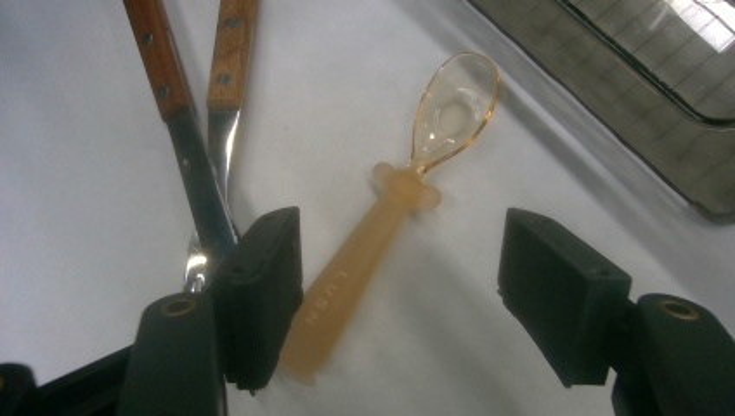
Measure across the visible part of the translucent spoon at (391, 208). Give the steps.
Real size ≈ 14.0 cm
Opposite edges: (287, 371), (486, 60)
Size in the image = √((486 - 287)² + (371 - 60)²) = 369 px
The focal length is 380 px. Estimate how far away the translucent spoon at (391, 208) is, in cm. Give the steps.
Distance from the camera = focal length × real size / size in the image = 380 × 14.0 / 369 = 14.4 cm
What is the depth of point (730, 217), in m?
0.13
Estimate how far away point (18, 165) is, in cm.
15.6
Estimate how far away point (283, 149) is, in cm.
15.2
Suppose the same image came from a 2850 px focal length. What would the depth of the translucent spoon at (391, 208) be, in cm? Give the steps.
Distance from the camera = focal length × real size / size in the image = 2850 × 14.0 / 369 = 108.1 cm
